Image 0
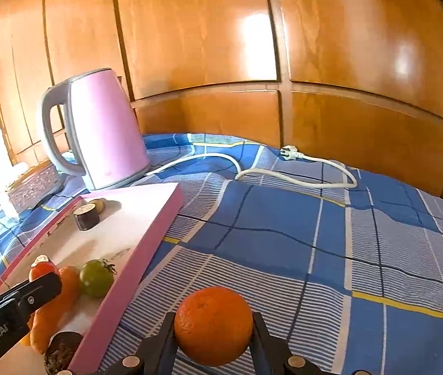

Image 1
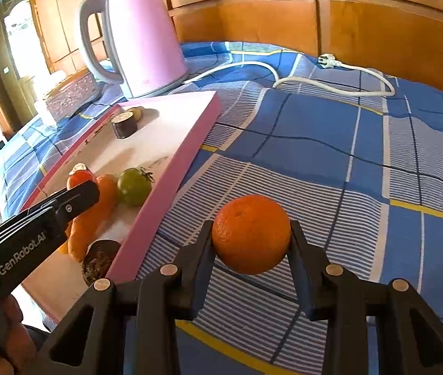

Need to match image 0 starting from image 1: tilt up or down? up
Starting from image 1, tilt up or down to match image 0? up
